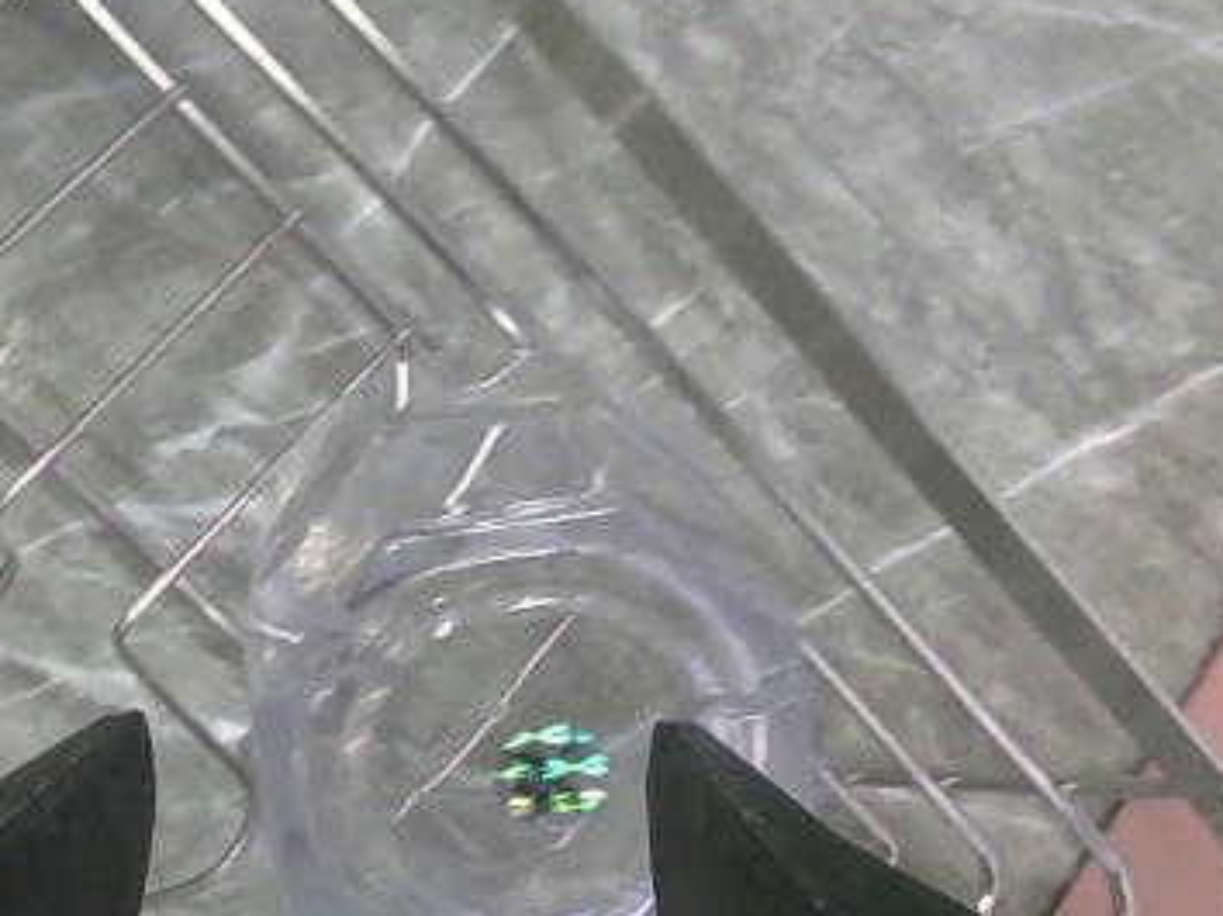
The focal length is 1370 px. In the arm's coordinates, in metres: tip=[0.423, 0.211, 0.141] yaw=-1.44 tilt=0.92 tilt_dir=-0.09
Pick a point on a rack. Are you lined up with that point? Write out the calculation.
Rack: at (796, 350)
Going straight down, the gripper lands at: (251, 686)
Gap right in the picture: about 0.122 m
Gap up in the picture: about 0.073 m
Picture right, in the arm's axes = (cos(yaw), sin(yaw)) = (cos(-1.44), sin(-1.44)) = (0.130, -0.991)
Picture up, in the arm's axes = (-sin(yaw), cos(yaw)) = (0.991, 0.130)
Move = gap right * picture right + gap up * picture up = 0.122 * (0.130, -0.991) + 0.073 * (0.991, 0.130) = (0.088, -0.111) m
Goal = tip + move = (0.423, 0.211) + (0.088, -0.111) = (0.511, 0.100) m
Length of the move = sqrt(0.088^2 + (-0.111)^2) = 0.142 m
Lined up (within 0.02 m)? 0.142 >= 0.02, so no
